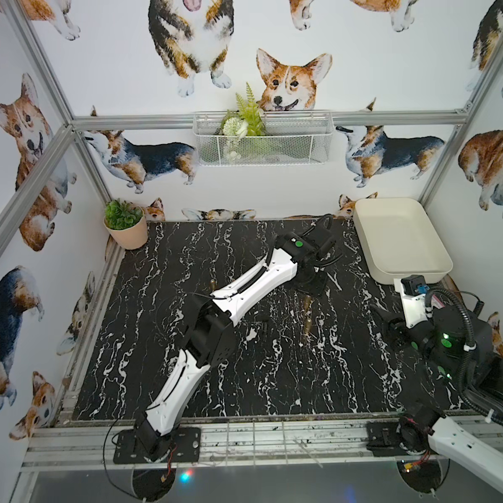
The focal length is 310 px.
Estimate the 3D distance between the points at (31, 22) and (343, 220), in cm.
111.0
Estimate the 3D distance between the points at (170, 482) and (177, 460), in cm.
4.6
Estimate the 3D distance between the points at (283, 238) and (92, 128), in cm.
72.6
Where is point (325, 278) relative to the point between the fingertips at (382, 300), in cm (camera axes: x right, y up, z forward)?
-9.6, 3.6, 12.2
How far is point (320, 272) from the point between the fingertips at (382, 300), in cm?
17.4
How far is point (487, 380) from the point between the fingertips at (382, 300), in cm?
23.6
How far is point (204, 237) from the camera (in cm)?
119.6
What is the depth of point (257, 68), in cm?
85.8
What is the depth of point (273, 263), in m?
0.616
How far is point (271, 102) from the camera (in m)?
0.928
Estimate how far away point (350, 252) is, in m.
1.138
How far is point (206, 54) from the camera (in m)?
0.822
